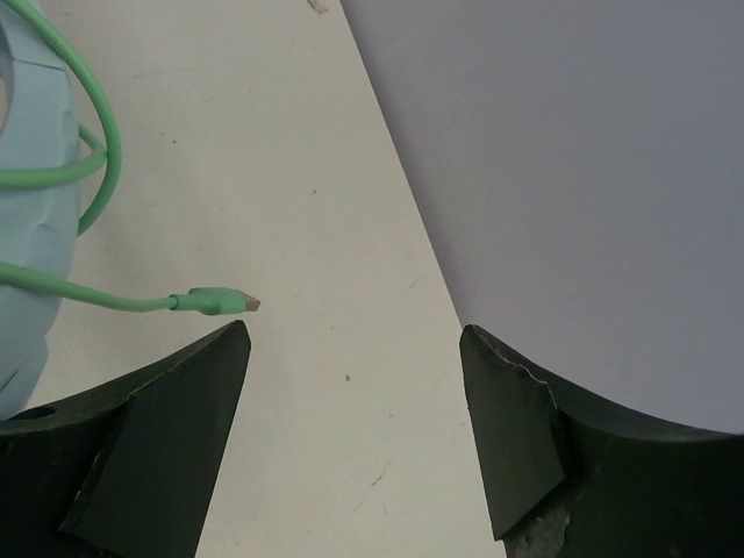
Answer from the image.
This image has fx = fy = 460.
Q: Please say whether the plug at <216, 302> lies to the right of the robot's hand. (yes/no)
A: No
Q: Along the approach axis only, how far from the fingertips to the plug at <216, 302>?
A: Approx. 1.2 cm
